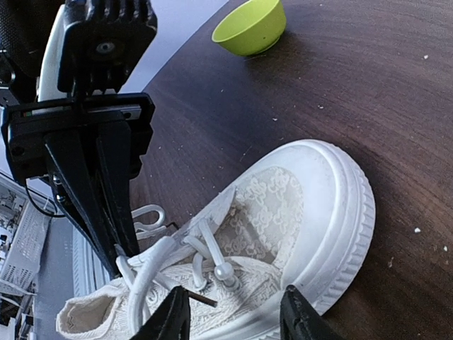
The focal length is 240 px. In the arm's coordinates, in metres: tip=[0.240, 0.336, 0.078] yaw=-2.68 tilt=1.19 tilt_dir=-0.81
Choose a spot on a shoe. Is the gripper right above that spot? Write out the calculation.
Shoe: at (293, 222)
Spot straight below the gripper: (255, 300)
Gap right in the picture ≈ 0.024 m
Gap up in the picture ≈ 0.035 m
Picture right, in the arm's axes = (cos(yaw), sin(yaw)) = (cos(-2.68), sin(-2.68)) = (-0.895, -0.445)
Picture up, in the arm's axes = (-sin(yaw), cos(yaw)) = (0.445, -0.895)
Move = gap right · picture right + gap up · picture up = 0.024 · (-0.895, -0.445) + 0.035 · (0.445, -0.895) = (-0.006, -0.042) m
Goal = tip + move = (0.240, 0.336) + (-0.006, -0.042) = (0.234, 0.294) m
Distance to move = √((-0.006)² + (-0.042)²) = 0.042 m
Lined up (within 0.02 m)? 0.042 ≥ 0.02, so no
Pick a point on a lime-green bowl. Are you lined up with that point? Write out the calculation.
Lime-green bowl: at (252, 28)
Spot straight below the gripper: (255, 300)
Gap right in the picture ≈ 0.029 m
Gap up in the picture ≈ 0.272 m
Picture right, in the arm's axes = (cos(yaw), sin(yaw)) = (cos(-2.68), sin(-2.68)) = (-0.895, -0.445)
Picture up, in the arm's axes = (-sin(yaw), cos(yaw)) = (0.445, -0.895)
Move = gap right · picture right + gap up · picture up = 0.029 · (-0.895, -0.445) + 0.272 · (0.445, -0.895) = (0.095, -0.256) m
Goal = tip + move = (0.240, 0.336) + (0.095, -0.256) = (0.335, 0.080) m
Distance to move = √(0.095² + (-0.256)²) = 0.273 m
Lined up (within 0.02 m)? 0.273 ≥ 0.02, so no
